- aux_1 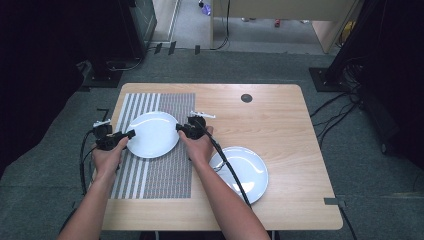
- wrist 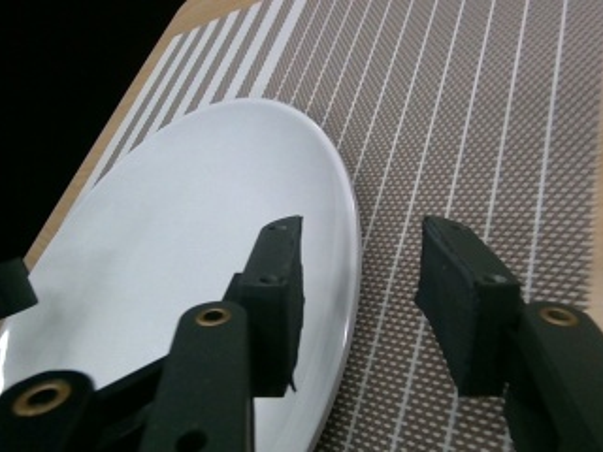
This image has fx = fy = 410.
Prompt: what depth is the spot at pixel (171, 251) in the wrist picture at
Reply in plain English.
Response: The image puts the spot at pixel (171, 251) in the wrist picture at a depth of 7.6 inches.

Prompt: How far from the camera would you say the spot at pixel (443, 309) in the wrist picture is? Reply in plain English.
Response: In camera coordinates, the spot at pixel (443, 309) in the wrist picture has a depth of 3.1 inches.

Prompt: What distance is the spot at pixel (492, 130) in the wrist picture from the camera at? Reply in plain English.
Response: Looking through the camera, the spot at pixel (492, 130) in the wrist picture is about 5.0 inches away.

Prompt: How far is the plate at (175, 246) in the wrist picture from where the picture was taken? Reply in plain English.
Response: The depth of the plate at (175, 246) in the wrist picture is 7.6 inches.

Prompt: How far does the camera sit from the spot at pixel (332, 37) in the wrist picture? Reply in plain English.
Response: The spot at pixel (332, 37) in the wrist picture is at a depth of 8.2 inches.

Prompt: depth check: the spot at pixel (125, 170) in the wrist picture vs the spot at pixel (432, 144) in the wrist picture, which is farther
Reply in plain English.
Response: Out of the spot at pixel (125, 170) in the wrist picture and the spot at pixel (432, 144) in the wrist picture, the one further from the camera is the spot at pixel (125, 170) in the wrist picture.

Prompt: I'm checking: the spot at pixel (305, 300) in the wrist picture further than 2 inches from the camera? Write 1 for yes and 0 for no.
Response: 1

